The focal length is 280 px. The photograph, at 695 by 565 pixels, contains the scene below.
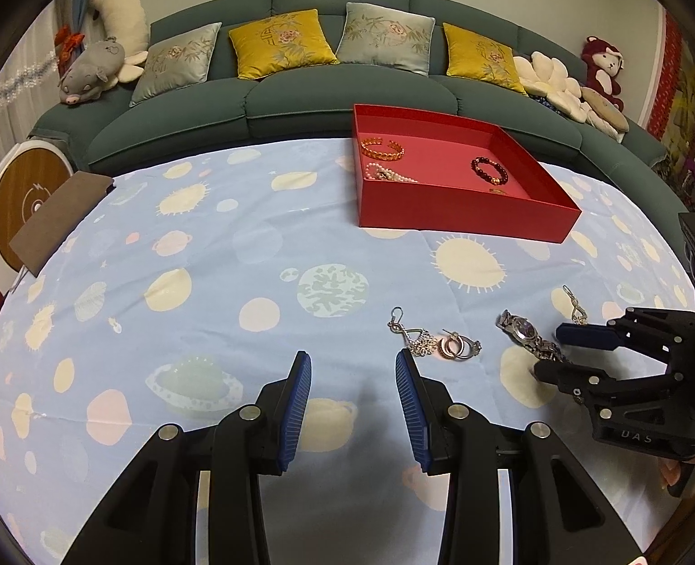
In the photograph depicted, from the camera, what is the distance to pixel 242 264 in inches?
8.49

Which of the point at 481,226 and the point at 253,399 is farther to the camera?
the point at 481,226

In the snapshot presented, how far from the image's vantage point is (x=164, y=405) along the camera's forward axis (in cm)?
13.8

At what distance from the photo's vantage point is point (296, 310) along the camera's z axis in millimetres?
191

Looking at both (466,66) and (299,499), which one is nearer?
(299,499)

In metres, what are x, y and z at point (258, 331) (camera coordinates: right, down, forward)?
(-0.059, 0.032, 0.178)

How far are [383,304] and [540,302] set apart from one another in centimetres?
14.0

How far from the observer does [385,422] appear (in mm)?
144

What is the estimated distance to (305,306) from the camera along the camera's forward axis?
192 millimetres

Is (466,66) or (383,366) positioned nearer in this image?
(383,366)

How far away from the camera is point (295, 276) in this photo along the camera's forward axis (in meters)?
0.209

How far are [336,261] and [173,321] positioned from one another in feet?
0.446

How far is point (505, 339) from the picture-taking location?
0.583 ft

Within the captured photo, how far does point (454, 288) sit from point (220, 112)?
0.887 metres

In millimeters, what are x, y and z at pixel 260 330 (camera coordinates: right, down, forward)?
(-58, 31, 179)

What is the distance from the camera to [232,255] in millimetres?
222

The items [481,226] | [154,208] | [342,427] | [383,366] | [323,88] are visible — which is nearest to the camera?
[342,427]

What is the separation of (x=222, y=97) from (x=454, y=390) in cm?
99.5

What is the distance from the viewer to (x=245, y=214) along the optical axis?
0.845ft

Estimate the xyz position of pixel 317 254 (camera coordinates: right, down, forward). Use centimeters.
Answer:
(-2.4, -2.2, 22.4)

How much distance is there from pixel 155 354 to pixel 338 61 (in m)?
1.273

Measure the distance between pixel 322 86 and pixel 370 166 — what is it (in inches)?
26.84

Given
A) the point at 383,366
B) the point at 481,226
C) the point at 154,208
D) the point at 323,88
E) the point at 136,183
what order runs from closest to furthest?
the point at 383,366 → the point at 481,226 → the point at 154,208 → the point at 136,183 → the point at 323,88
